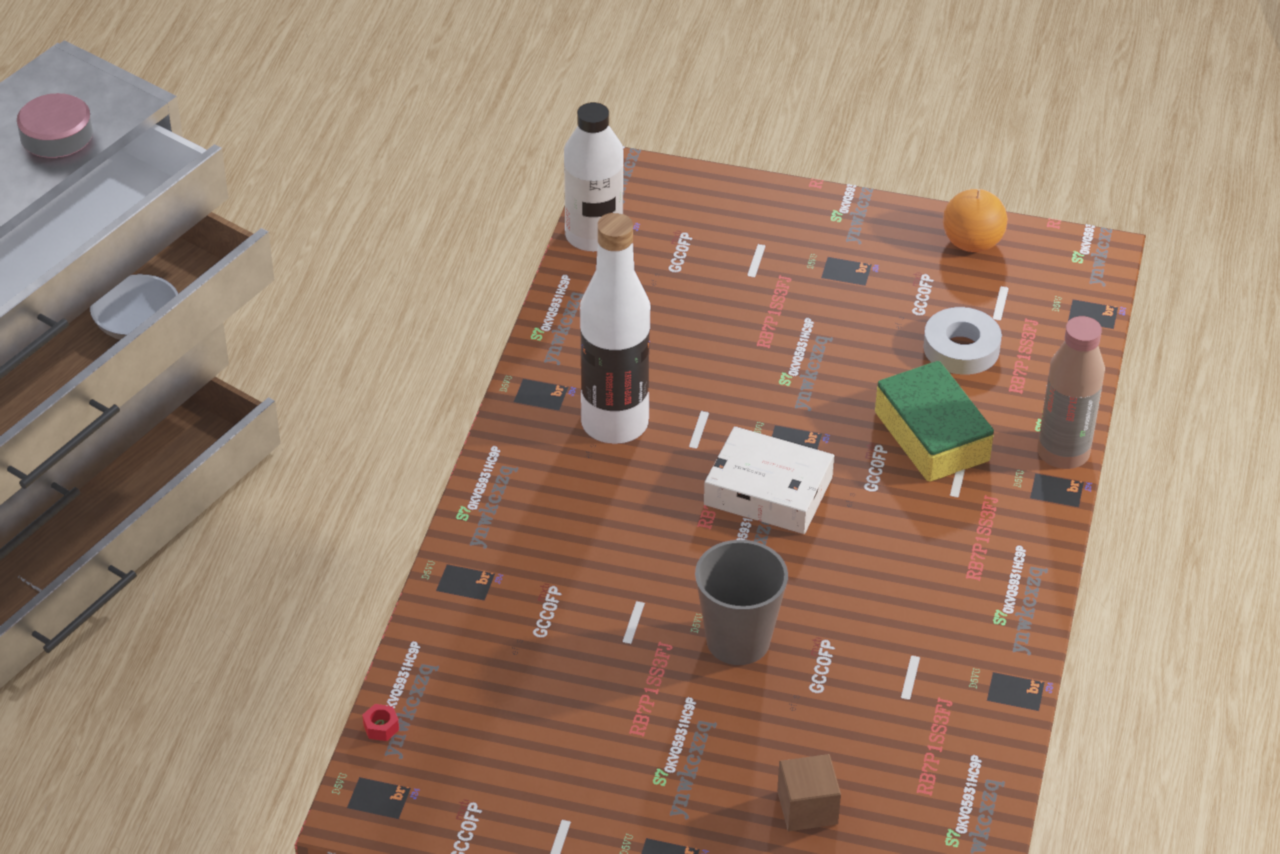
depth from camera for the nut at x=377, y=715
Give it in feet. Answer in JSON.
Answer:
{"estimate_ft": 7.3}
The cup at x=740, y=598 and the bottle at x=591, y=175: distance in feet? Answer in JSON.
Answer:
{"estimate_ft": 1.6}
How far does the camera sit from the cup at x=740, y=598 in feet? Answer in JSON.
Answer:
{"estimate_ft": 7.5}
What's the depth of pixel x=959, y=414 in this frame in feet? Answer in JSON.
Answer:
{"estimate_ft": 7.9}
Find the distance between the bottle at x=591, y=175 and the camera. Give it in feet. Answer in JSON.
Answer:
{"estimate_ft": 8.4}
In terms of distance to the camera, which is greater: pixel x=253, y=701 or pixel x=568, y=186? Answer in JSON.
Answer:
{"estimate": "pixel x=253, y=701"}
distance from camera to pixel x=754, y=456 in feet? Answer in JSON.
Answer:
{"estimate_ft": 7.9}
